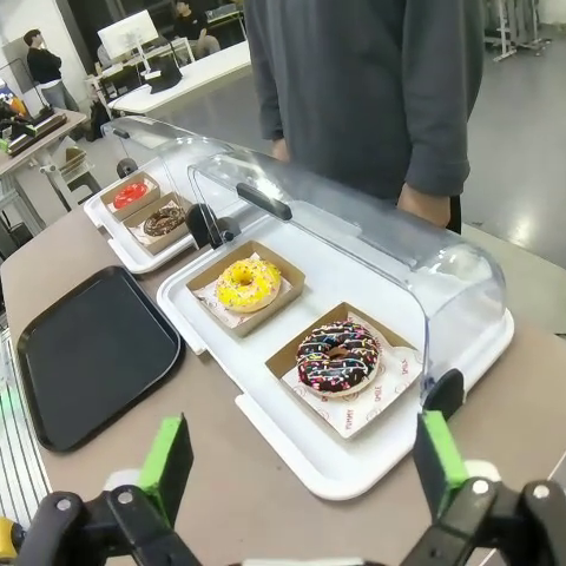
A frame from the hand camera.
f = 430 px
Give the depth of the chocolate donut at (336, 359) relative to the camera.
Answer: Roughly 455mm
How wide must the gripper open to fit around the chocolate donut at (336, 359)?
Answer: Roughly 88mm
Calculate the distance from the chocolate donut at (336, 359) to the yellow donut at (250, 283).
Answer: Roughly 205mm
I'm wondering whether the yellow donut at (250, 283) is less wide than 50mm. Write 1 for yes and 0 for no.
Answer: 0
What's the distance to the black tray at (103, 347) from the camera position?
Answer: Roughly 633mm
